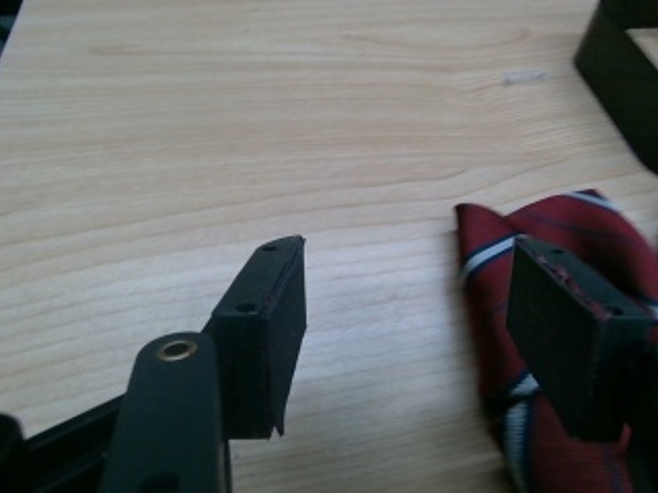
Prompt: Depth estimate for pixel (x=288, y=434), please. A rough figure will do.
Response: around 121 millimetres

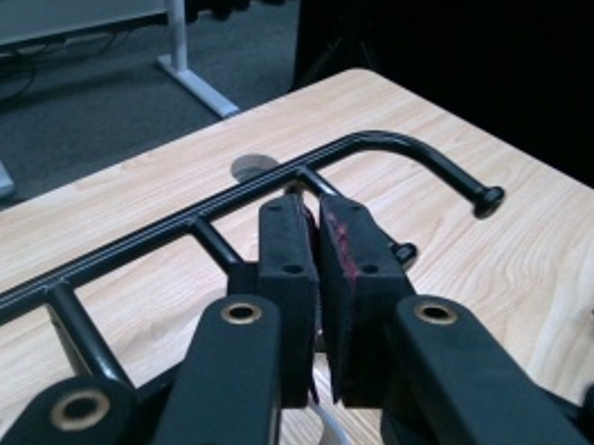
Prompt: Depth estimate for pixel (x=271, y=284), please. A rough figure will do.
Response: around 80 millimetres

